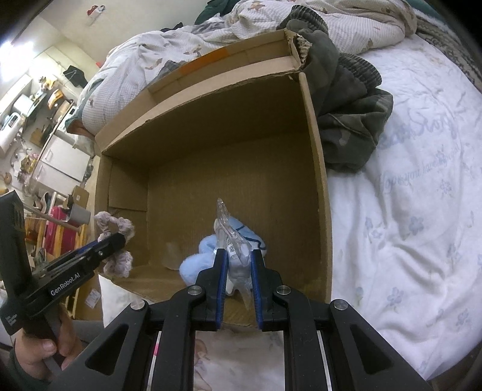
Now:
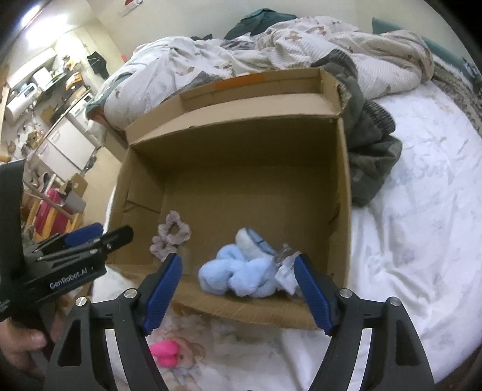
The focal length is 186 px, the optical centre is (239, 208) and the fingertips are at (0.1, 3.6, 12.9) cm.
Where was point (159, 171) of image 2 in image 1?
[139, 169]
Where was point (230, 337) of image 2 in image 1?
[224, 332]
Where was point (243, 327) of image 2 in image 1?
[230, 325]
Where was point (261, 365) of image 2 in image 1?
[261, 358]
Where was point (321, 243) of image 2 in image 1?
[313, 220]
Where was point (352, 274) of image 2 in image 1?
[351, 252]
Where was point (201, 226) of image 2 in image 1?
[187, 218]
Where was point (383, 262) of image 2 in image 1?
[388, 235]
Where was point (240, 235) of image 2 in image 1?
[217, 223]
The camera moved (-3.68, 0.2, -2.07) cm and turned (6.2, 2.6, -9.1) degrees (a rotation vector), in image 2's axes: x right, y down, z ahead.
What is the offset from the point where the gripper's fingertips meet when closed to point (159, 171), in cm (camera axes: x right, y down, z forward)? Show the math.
In image 1: (139, 169)
Lens distortion: too large to triangulate
Depth by eye ≈ 30.2 cm
Right of the camera ≈ -14.2 cm
Down from the camera ≈ -6.6 cm
From the fingertips = (right, down, depth) − fingertips = (-14.2, -6.6, 30.2) − (0.1, 3.6, 12.9) = (-14.3, -10.2, 17.3) cm
Would the fingertips close on that exact spot? no
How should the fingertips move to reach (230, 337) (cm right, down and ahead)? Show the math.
In image 1: (224, 332)
Lens distortion: too large to triangulate
Depth by eye ≈ 19.4 cm
Right of the camera ≈ -1.2 cm
Down from the camera ≈ 16.4 cm
From the fingertips = (right, down, depth) − fingertips = (-1.2, 16.4, 19.4) − (0.1, 3.6, 12.9) = (-1.3, 12.8, 6.5) cm
Would the fingertips close on that exact spot? no
